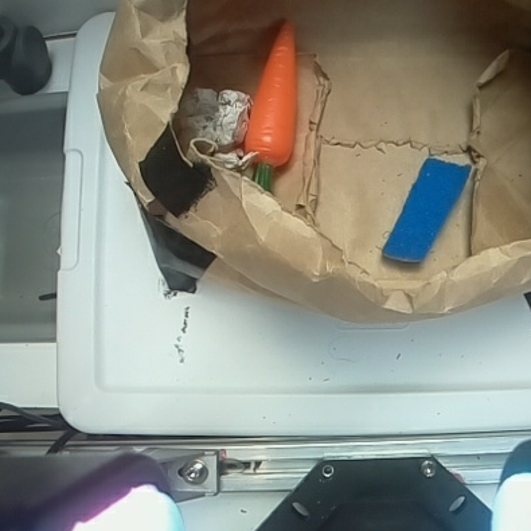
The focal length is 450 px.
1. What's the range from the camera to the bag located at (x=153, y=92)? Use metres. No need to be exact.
~0.18 metres
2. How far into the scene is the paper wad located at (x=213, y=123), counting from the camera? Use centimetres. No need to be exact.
~26 centimetres
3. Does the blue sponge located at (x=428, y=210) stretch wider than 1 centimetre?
yep
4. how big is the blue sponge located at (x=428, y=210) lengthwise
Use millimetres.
~69 millimetres
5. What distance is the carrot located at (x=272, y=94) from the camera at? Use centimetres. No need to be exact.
~27 centimetres
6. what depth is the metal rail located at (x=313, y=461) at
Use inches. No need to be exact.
~11 inches
